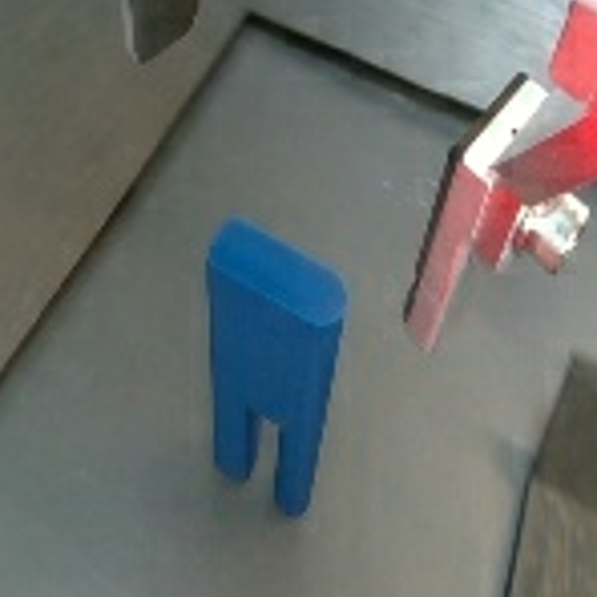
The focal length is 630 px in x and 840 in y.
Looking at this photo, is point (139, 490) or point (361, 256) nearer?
point (139, 490)

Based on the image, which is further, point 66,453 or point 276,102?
point 276,102

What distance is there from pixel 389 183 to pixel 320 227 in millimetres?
45

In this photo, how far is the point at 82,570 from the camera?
0.754 ft

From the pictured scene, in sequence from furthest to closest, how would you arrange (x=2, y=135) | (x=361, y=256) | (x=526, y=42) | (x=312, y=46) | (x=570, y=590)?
(x=312, y=46) → (x=526, y=42) → (x=361, y=256) → (x=2, y=135) → (x=570, y=590)

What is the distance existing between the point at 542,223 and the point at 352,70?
28.1 cm

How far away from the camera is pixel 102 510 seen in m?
0.241

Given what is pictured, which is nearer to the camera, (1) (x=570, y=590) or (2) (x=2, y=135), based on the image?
(1) (x=570, y=590)

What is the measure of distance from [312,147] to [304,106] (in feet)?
0.081

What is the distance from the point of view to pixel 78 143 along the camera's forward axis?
11.31 inches

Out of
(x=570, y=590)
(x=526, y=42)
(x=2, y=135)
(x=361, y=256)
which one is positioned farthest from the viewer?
(x=526, y=42)

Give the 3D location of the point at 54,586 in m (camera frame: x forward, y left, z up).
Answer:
(0.226, 0.090, -0.080)

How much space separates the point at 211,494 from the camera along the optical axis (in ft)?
0.815

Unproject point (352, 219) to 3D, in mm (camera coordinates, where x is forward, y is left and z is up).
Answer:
(321, -27, 30)

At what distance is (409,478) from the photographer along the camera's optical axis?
260mm

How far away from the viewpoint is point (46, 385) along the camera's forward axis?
0.262m

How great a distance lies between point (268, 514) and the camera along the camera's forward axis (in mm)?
247

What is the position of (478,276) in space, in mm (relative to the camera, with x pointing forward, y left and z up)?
(311, -85, 8)

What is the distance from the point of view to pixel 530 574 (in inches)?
9.44

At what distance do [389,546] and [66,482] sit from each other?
0.417ft

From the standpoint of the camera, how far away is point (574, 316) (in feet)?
1.001

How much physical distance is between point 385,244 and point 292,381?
139 mm

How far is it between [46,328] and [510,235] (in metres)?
0.224
